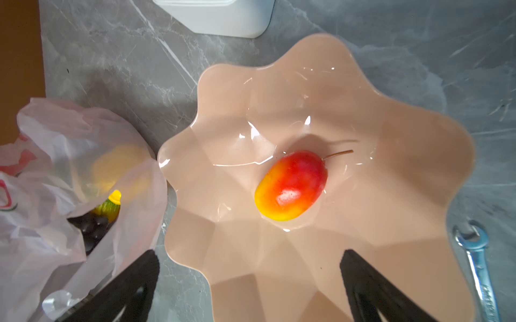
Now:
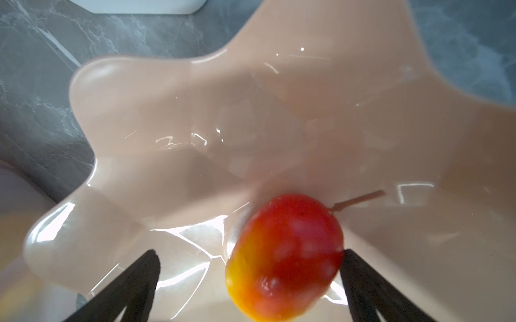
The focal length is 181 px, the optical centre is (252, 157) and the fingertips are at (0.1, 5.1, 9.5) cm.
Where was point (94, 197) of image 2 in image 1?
[190, 135]
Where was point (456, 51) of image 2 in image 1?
[414, 74]
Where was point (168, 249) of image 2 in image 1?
[221, 178]
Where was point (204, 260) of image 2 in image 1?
[240, 191]
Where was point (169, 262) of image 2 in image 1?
[221, 186]
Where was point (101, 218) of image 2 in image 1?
[192, 149]
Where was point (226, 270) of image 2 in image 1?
[257, 188]
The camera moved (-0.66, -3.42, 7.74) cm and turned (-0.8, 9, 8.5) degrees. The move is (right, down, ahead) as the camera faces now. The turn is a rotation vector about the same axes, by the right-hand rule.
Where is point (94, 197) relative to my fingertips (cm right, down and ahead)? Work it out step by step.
Match in image 1: (190, 135)
Lens distortion: small
Without the rotation = (190, 135) rotated by (0.8, -9, -8.5) degrees = (153, 143)
Parallax in x = 153 - 94 = 59 px
Pixels from centre = 153 - 252 = -99 px
Depth = (focal length · move right - pixels from centre · move ahead) / parallax = (181 · (-0.66) - (-99) · 7.74) / 59 = (-119.46 - (-766.26)) / 59 = 646.8 / 59 = 11.0 cm
Right of the camera = (x - centre x) · depth / focal length = (94 - 252) · 11.0 / 181 = -9.6 cm
Down from the camera = (y - centre y) · depth / focal length = (197 - 157) · 11.0 / 181 = 2.4 cm
From the fingertips = (right, down, depth) - fingertips = (-9.6, 2.4, 11.0) - (0.1, 5.1, 9.5) = (-9.7, -2.7, 1.5) cm
Is that point where the fingertips would close? no
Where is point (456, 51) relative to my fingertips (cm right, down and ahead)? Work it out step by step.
Match in image 1: (414, 74)
Lens distortion: small
Without the rotation = (414, 74) rotated by (0.8, -9, -8.5) degrees = (358, 61)
Parallax in x = 358 - 456 = -98 px
Pixels from centre = 358 - 252 = 106 px
Depth = (focal length · move right - pixels from centre · move ahead) / parallax = (181 · (-0.66) - 106 · 7.74) / (-98) = (-119.46 - 820.44) / (-98) = -939.9 / (-98) = 9.6 cm
Right of the camera ≈ 10.9 cm
Down from the camera ≈ -5.2 cm
From the fingertips = (right, down, depth) - fingertips = (10.9, -5.2, 9.6) - (0.1, 5.1, 9.5) = (10.8, -10.3, 0.1) cm
Is that point where the fingertips would close? no
